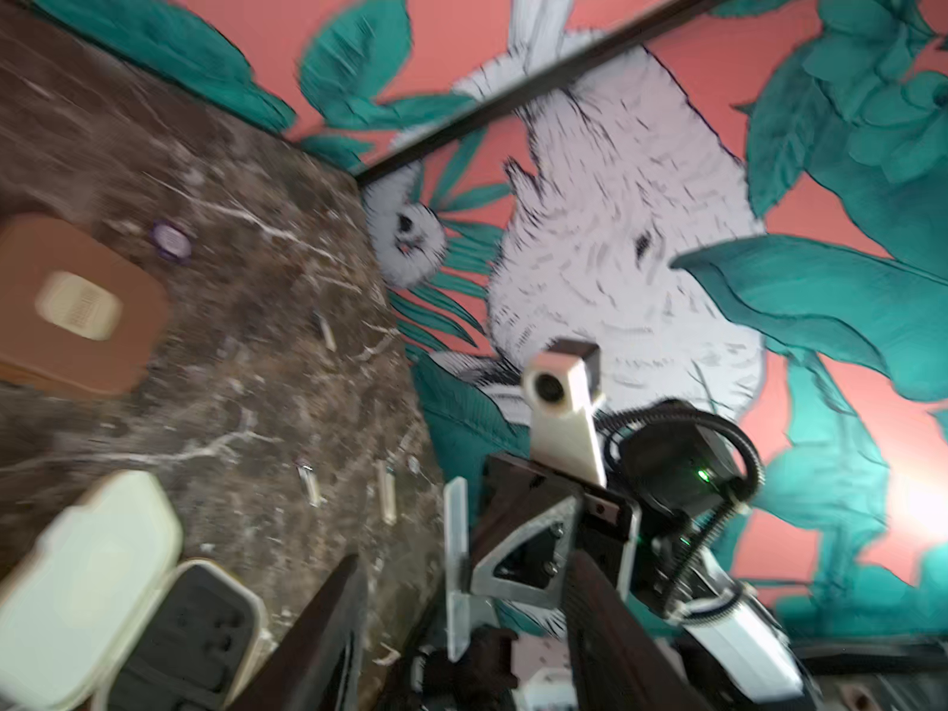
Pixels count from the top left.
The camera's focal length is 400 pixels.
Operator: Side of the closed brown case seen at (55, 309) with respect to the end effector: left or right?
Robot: left
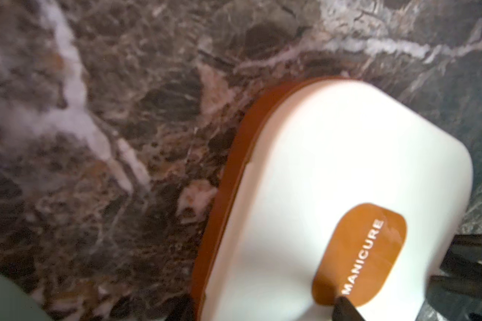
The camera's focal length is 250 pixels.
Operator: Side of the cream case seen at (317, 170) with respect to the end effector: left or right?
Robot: right
